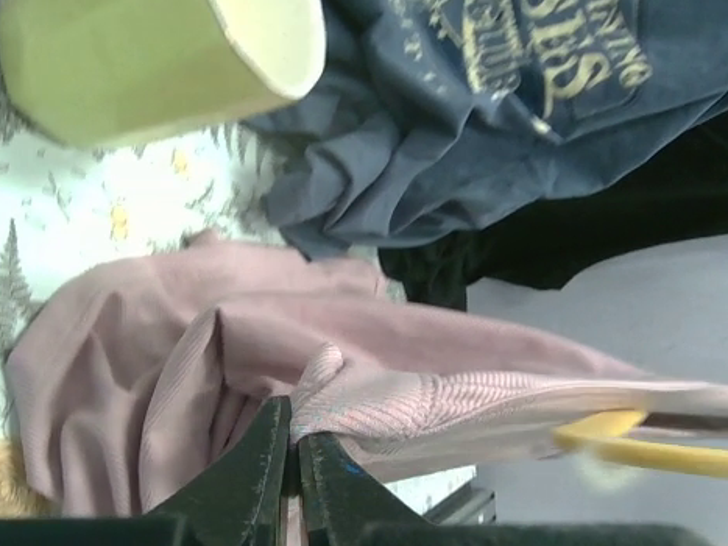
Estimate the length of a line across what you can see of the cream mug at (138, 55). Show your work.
Real span: about 12.4 cm
Opposite edges: (0, 55), (323, 55)
Span in the image = 323 - 0 = 323 px
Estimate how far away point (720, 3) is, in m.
0.40
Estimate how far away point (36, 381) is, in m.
0.24
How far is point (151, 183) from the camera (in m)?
0.31
